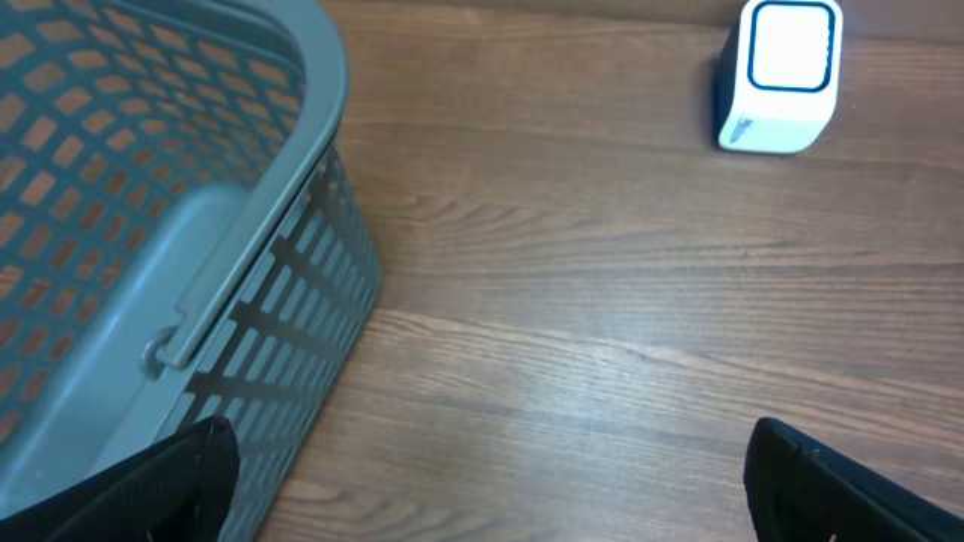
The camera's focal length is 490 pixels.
For the fingers to line up with the grey basket at x=131, y=115, the hand should shift 29 cm left.
From the wrist cam's viewpoint, getting the tool on the grey basket at x=131, y=115 means going up.
